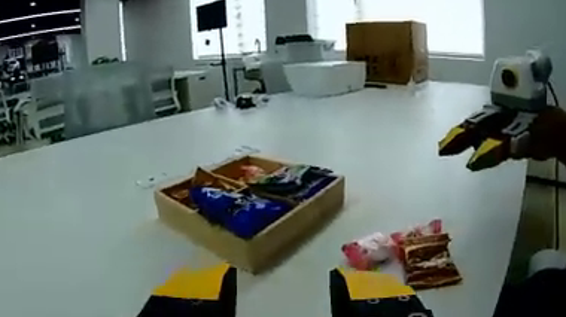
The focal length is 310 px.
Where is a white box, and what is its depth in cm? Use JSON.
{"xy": [309, 78], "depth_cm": 145.9}
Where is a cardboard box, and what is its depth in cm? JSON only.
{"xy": [395, 52], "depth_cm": 175.9}
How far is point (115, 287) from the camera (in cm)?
28.1
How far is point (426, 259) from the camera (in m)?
0.292
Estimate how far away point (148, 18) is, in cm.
551.3
